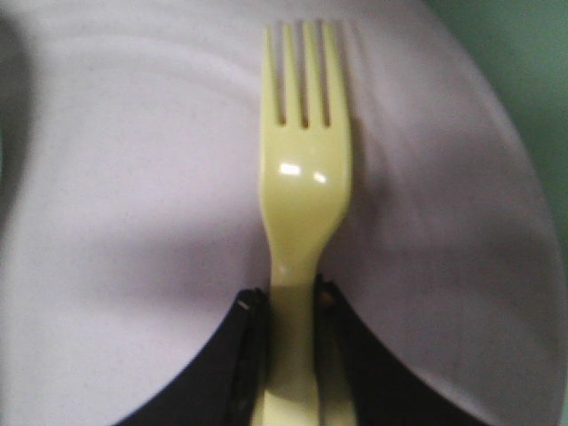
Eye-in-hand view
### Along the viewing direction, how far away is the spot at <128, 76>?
Relative to the camera, the spot at <128, 76> sits at a depth of 114 mm.

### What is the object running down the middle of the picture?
It is a pale yellow fork.

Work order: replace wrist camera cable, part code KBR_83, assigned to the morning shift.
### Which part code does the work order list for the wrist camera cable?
The part code listed is KBR_83.

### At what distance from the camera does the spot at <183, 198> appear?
Measured from the camera, the spot at <183, 198> is 120 mm away.

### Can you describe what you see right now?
A yellow fork with its tines pointing up lies over a pale, round-edged surface that looks like a plate, with dark gripper fingers at the bottom and green at the right edge.

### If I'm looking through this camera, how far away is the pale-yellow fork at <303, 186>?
From the lens, the pale-yellow fork at <303, 186> is about 105 mm away.

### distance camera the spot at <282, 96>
Seen from the camera, the spot at <282, 96> lies at a depth of 106 mm.

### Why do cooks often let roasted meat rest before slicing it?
Resting helps the meat hold on to more of its juices when it is cut.

